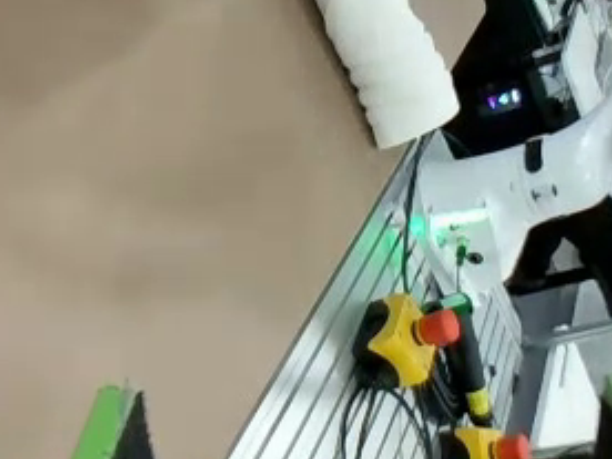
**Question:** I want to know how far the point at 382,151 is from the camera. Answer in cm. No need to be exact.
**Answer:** Looks like 71 centimeters.

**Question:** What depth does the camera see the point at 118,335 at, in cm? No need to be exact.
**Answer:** It's 41 centimeters away.

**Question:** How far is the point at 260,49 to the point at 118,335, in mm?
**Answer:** 265 millimeters

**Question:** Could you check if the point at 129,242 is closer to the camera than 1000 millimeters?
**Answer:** yes

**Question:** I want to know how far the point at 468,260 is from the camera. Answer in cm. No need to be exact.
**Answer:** The point at 468,260 sits about 111 centimeters away.

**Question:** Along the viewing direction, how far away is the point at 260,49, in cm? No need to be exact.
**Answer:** About 59 centimeters from the camera.

